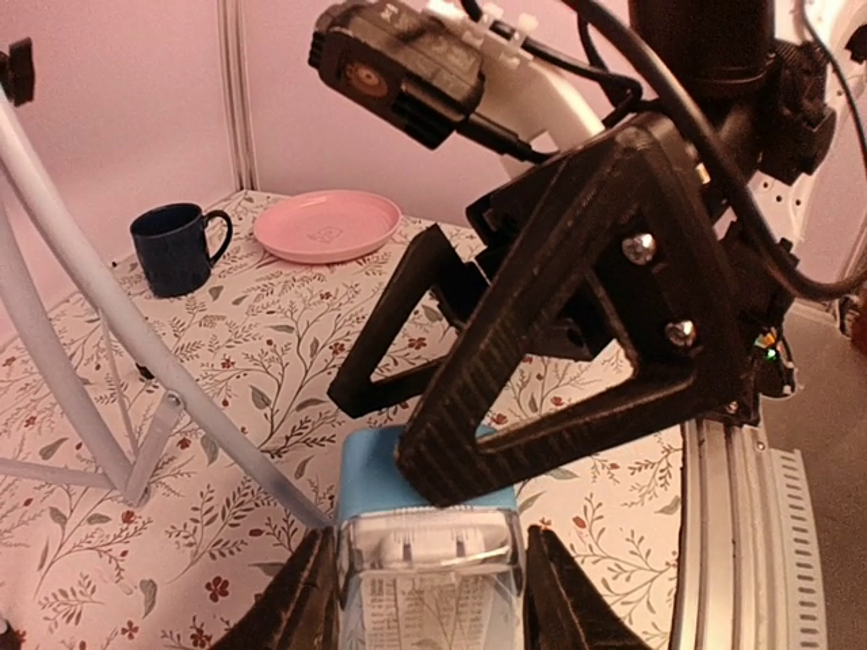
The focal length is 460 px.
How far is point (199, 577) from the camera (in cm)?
24.0
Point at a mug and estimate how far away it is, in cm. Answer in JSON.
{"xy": [176, 260], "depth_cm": 45.9}
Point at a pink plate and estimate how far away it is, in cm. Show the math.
Position in the image: (332, 226)
Edge pixels: (254, 227), (397, 227)
Span in the image = 397 - 254 = 143 px
Actual span ~ 19.4 cm
Distance = focal length * actual span / span in the image = 460 * 19.4 / 143 = 62.4 cm
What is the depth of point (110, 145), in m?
0.510
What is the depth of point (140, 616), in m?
0.209
